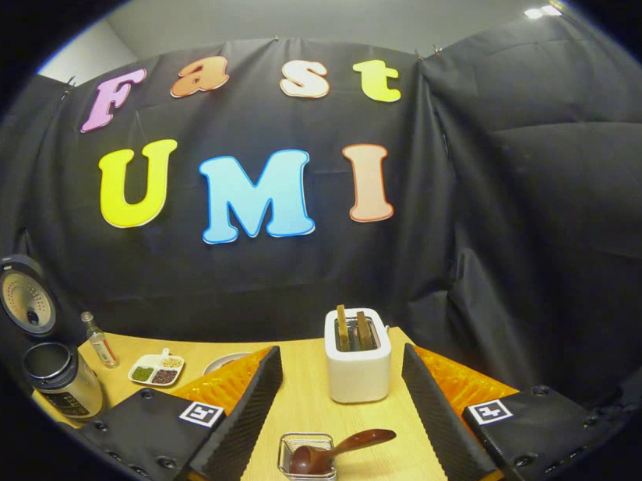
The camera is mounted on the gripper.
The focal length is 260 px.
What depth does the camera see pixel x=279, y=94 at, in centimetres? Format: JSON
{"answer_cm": 77.3}
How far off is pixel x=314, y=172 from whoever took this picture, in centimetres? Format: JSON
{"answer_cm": 81.2}
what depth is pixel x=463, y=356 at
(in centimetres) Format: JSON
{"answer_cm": 71.5}
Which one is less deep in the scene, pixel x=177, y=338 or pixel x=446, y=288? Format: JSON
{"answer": "pixel x=177, y=338"}
